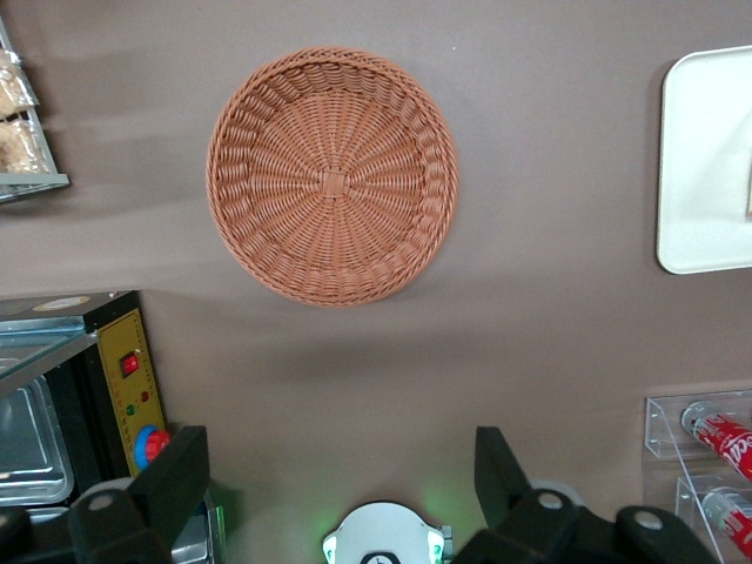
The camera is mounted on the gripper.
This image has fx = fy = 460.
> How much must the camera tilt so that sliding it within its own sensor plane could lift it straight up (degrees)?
76 deg.
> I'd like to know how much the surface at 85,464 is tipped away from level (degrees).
8 deg.
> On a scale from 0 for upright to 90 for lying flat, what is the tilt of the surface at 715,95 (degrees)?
90 deg.
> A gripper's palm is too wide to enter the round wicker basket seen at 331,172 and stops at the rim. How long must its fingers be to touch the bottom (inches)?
1.7 inches.
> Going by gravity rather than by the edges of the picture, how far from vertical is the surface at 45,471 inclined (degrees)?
77 deg.
